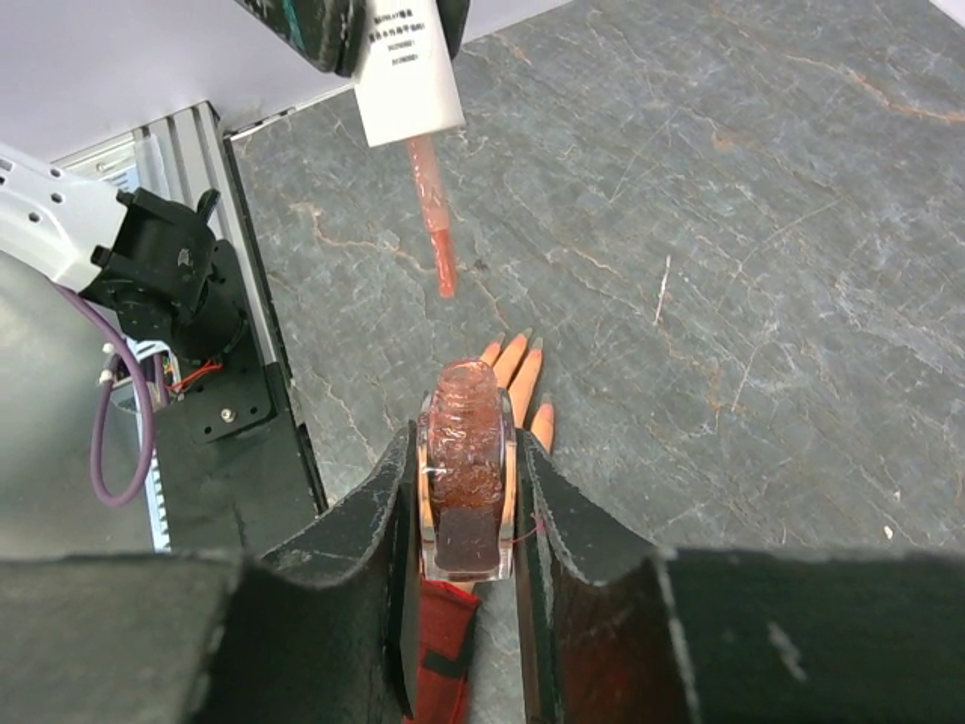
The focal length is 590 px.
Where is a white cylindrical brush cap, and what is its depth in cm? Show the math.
Pixel: (407, 94)
Edge pixels: (354, 77), (448, 55)
Size in the image = sqrt((448 - 354)^2 + (77 - 55)^2) = 97 px
Actual size: about 1.5 cm
Distance = focal length * actual size / size in the image = 590 * 1.5 / 97 = 9.1 cm
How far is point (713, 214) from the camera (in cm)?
50.8
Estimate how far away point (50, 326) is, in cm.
55.8
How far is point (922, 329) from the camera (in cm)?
44.0
